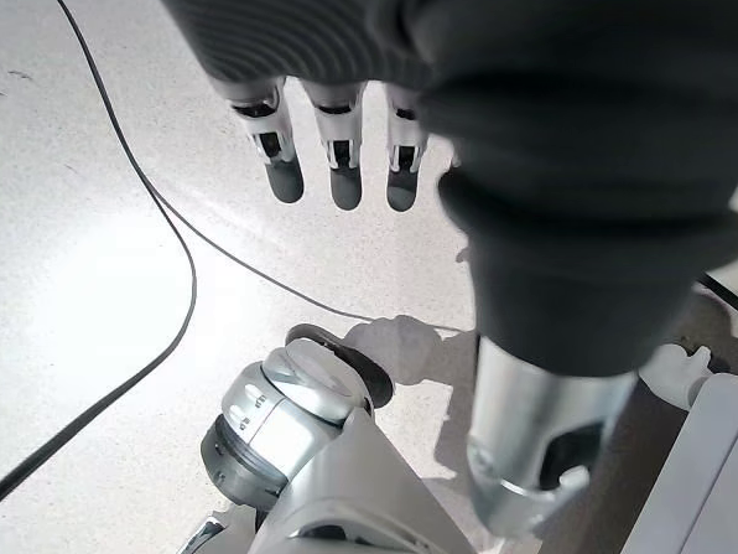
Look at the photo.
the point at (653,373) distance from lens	67.8cm
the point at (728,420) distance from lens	52.3cm
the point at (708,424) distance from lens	54.6cm
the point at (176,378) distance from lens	58.1cm
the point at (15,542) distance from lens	53.5cm
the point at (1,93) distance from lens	60.7cm
